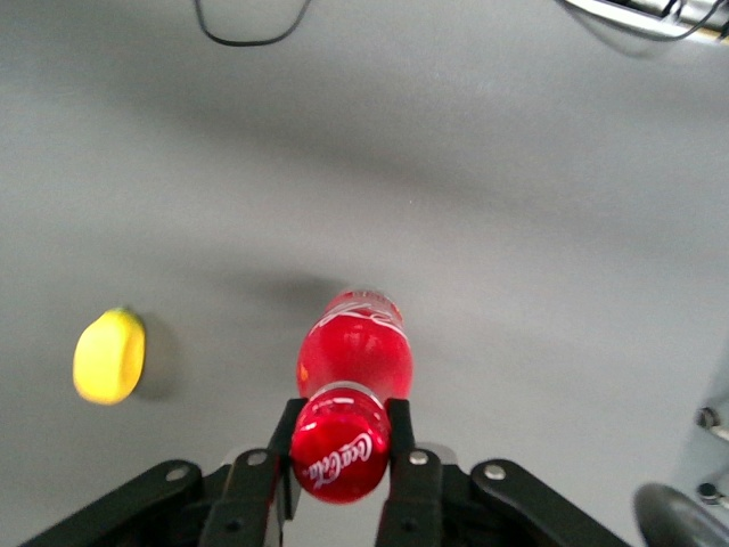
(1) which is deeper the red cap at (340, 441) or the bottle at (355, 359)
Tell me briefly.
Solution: I'd go with the bottle.
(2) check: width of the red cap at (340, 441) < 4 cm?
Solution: Yes.
